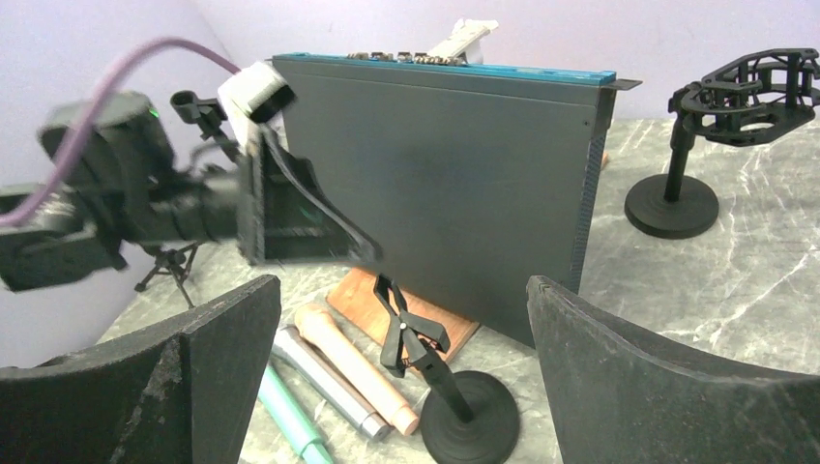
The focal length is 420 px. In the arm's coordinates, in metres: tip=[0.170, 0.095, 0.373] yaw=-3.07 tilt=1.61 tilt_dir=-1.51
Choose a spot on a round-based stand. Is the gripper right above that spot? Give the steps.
Round-based stand: at (477, 442)
Going straight down, the gripper lands: below the picture
Offset right in the picture ≈ -0.045 m
Offset up in the picture ≈ 0.045 m
Picture right, in the arm's axes = (cos(yaw), sin(yaw)) = (cos(-3.07), sin(-3.07)) = (-0.997, -0.072)
Picture up, in the arm's axes = (-sin(yaw), cos(yaw)) = (0.072, -0.997)
Move = offset right × picture right + offset up × picture up = -0.045 × (-0.997, -0.072) + 0.045 × (0.072, -0.997) = (0.048, -0.042) m
New position = tip + move = (0.170, 0.095) + (0.048, -0.042) = (0.218, 0.053) m
Distance to move = √(0.048² + (-0.042)²) = 0.064 m
Lined up (within 0.02 m)? 0.064 ≥ 0.02, so no
